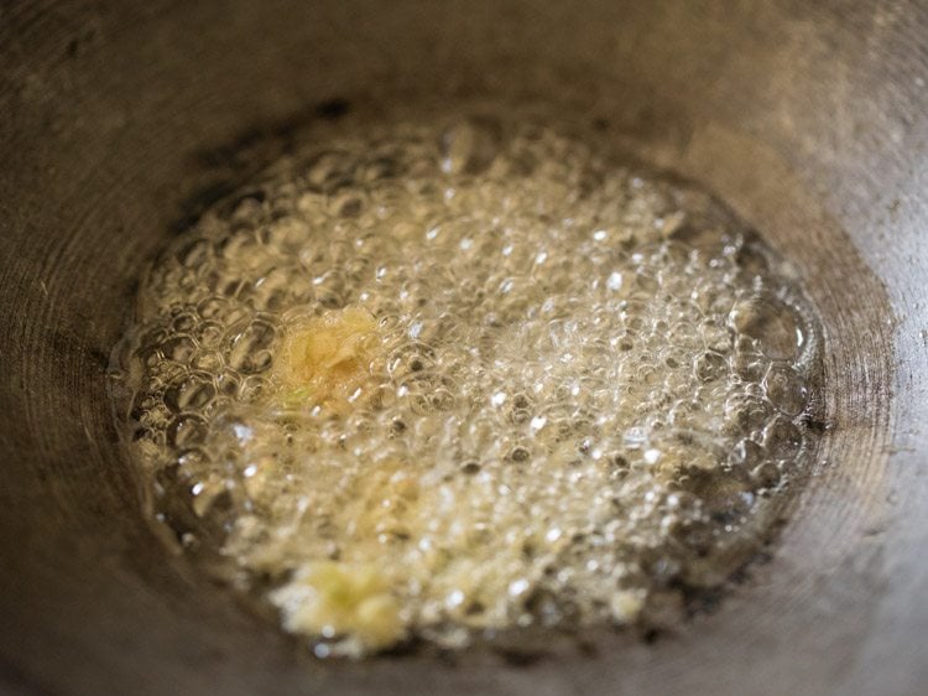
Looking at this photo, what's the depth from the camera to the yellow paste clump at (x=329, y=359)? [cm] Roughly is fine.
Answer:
23 cm
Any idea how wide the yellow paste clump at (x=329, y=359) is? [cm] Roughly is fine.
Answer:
2 cm
